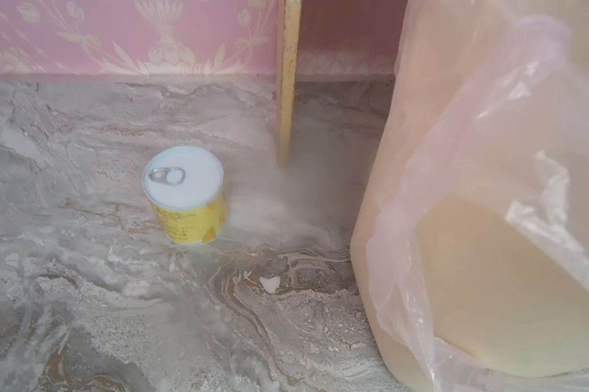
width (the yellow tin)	0.07 m
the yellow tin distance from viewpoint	0.32 m
